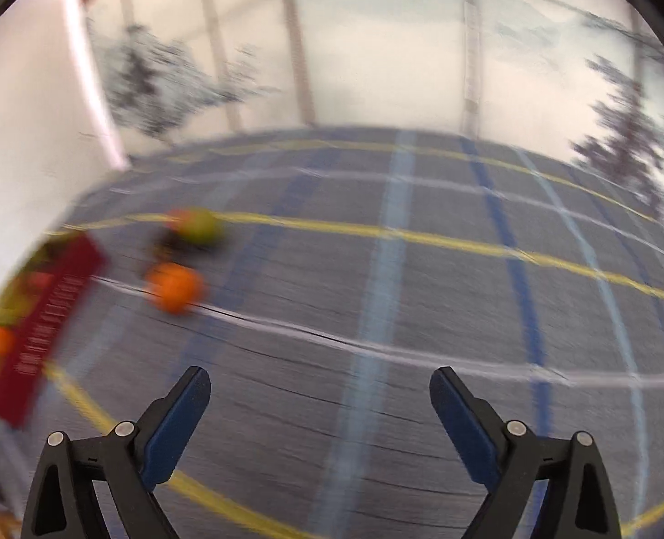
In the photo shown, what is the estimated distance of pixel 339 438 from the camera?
0.118 m

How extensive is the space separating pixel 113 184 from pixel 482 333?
0.740m

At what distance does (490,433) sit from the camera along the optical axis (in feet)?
0.199

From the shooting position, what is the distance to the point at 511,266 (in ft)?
0.627

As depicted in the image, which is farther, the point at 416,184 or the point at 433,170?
the point at 433,170

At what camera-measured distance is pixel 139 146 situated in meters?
1.305

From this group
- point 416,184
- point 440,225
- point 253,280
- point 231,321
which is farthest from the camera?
point 416,184

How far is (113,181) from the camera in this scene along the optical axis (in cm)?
51.9

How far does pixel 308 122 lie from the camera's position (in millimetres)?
835

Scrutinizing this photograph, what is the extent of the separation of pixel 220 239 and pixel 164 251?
5.7cm

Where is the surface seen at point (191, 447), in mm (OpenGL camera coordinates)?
(-75, -95, -114)

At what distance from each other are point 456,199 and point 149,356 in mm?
306

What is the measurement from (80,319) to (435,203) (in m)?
0.374

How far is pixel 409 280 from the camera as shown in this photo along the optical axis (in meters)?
0.190

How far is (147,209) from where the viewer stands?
0.336 meters

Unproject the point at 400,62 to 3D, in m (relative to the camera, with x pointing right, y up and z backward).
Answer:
(0.197, 0.580, -0.611)

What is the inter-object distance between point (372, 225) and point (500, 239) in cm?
11.6

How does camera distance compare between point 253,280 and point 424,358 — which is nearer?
point 424,358

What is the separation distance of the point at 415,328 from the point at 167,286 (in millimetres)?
168

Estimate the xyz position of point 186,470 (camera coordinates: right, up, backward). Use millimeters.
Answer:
(-76, -105, -104)

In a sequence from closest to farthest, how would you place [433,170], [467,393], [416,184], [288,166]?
[467,393], [416,184], [433,170], [288,166]

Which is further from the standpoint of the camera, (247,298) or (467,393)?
(247,298)

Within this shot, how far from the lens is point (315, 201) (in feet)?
0.914
